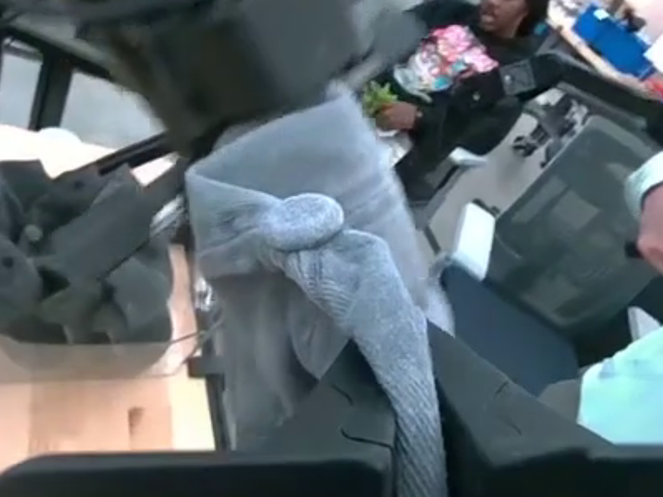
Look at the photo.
the surface at (85, 150) distance from viewpoint = 0.795 m
the surface at (10, 318) distance from viewpoint = 0.453 m
the surface at (446, 44) distance from viewpoint = 1.758 m
the surface at (93, 218) distance from viewpoint = 0.501 m
the surface at (112, 200) distance from viewpoint = 0.514 m
